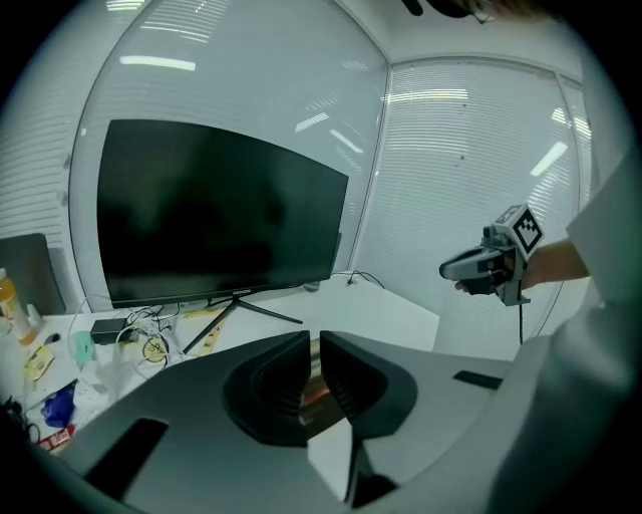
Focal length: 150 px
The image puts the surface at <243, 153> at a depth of twenty-five centimetres.
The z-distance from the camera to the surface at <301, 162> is thirty-four centimetres.
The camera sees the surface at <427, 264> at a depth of seventy centimetres.
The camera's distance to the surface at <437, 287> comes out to sixty-six centimetres.
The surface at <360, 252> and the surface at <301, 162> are seventy-four centimetres apart.
